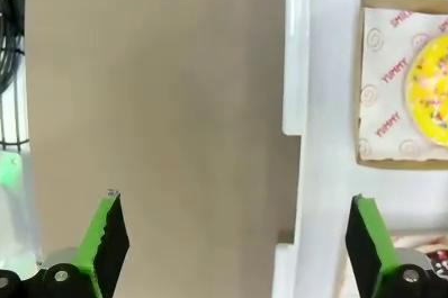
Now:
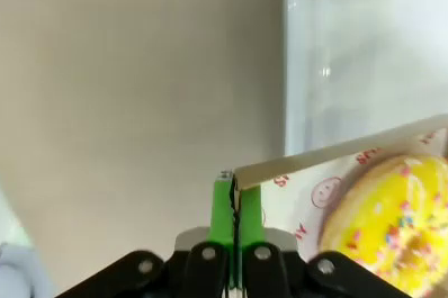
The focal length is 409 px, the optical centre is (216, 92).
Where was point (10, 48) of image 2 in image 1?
[83, 11]
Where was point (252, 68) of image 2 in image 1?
[265, 25]
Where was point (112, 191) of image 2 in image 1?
[136, 149]
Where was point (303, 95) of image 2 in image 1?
[300, 29]
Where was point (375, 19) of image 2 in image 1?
out of view
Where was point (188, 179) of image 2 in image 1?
[206, 131]
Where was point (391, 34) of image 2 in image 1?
out of view
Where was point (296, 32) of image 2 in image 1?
out of view
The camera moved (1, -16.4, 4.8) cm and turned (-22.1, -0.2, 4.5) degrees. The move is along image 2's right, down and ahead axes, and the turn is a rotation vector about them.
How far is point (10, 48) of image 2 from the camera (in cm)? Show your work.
Match in image 1: (83, 11)
Lens distortion: too large to triangulate
Depth by eye ~ 25.7 cm
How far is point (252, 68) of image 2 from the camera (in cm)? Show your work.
Match in image 1: (265, 25)
Lens distortion: small
Without the rotation = (265, 25) rotated by (22.1, 0.2, -4.5) degrees = (261, -162)
Disparity in y = -162 - 68 = -230 px
Pixels from centre = -162 - 92 = -254 px
Depth = (focal length * move down - pixels from centre * move ahead) / disparity = (409 * (-16.4) - (-254) * 4.8) / (-230) = (-6707.6 - (-1219.2)) / (-230) = -5488.4 / (-230) = 23.9 cm
